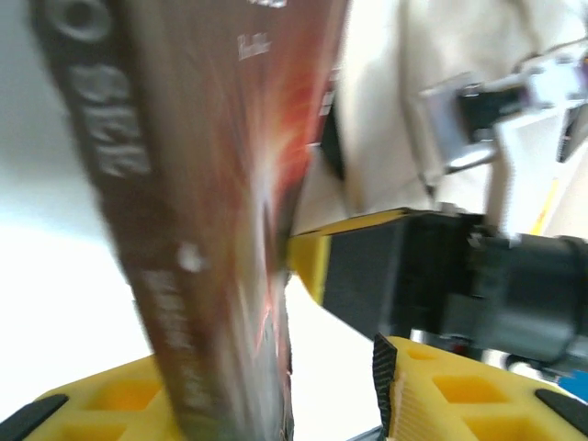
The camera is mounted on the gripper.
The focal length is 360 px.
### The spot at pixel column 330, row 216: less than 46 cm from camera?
Yep

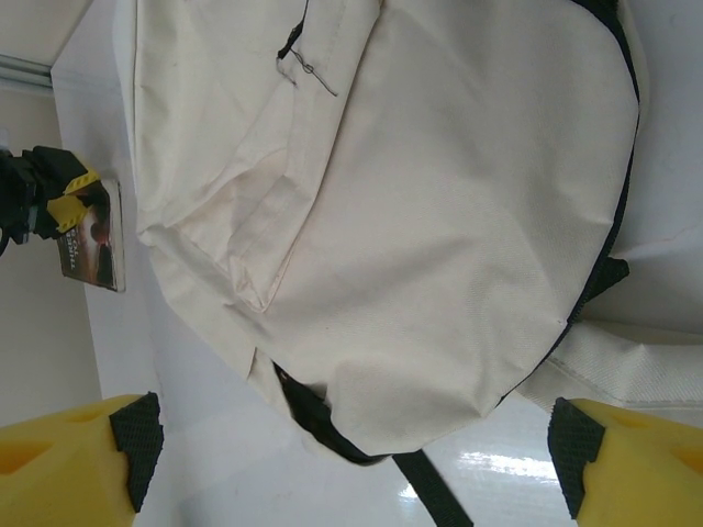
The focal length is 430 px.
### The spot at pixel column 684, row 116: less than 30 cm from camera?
Yep

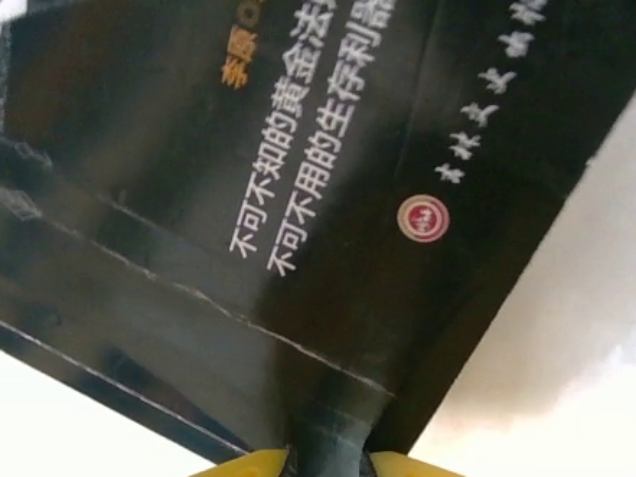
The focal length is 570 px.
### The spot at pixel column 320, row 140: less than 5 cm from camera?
Nope

